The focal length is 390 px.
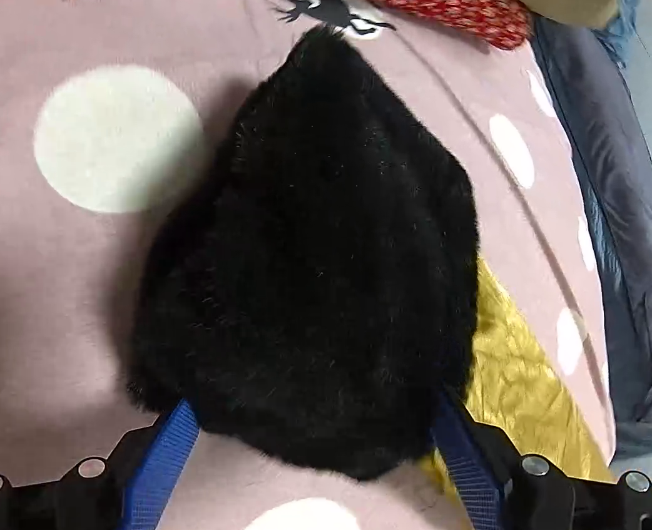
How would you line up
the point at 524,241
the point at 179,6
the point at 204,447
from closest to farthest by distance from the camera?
1. the point at 204,447
2. the point at 179,6
3. the point at 524,241

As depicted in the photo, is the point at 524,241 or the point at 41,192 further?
the point at 524,241

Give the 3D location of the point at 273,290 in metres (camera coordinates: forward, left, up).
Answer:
(0.124, 0.017, -0.008)

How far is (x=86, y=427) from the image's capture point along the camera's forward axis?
11.5 centimetres

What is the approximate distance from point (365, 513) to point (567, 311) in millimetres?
299

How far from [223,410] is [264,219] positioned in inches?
2.61

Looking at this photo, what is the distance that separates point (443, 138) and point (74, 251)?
0.245 m

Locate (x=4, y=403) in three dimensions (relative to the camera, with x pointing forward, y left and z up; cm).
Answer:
(9.8, 11.9, -4.9)

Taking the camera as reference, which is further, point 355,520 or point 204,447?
point 355,520

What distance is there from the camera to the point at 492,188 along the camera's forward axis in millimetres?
288

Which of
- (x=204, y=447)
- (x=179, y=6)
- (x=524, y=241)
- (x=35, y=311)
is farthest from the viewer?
(x=524, y=241)

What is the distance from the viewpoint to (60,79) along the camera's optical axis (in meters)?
0.127

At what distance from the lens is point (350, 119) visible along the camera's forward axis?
0.133m

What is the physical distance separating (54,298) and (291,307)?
0.090 metres

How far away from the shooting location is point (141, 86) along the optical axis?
150 millimetres

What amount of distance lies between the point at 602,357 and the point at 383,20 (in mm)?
487

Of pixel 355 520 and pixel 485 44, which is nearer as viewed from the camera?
pixel 355 520

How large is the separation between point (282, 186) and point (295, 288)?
0.035 metres

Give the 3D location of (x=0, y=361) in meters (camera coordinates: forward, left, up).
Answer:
(0.101, 0.120, -0.034)

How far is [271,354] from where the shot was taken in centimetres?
12.0

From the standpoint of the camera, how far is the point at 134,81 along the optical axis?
0.486 ft

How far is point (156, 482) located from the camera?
78 millimetres

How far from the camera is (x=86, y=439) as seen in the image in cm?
11.3
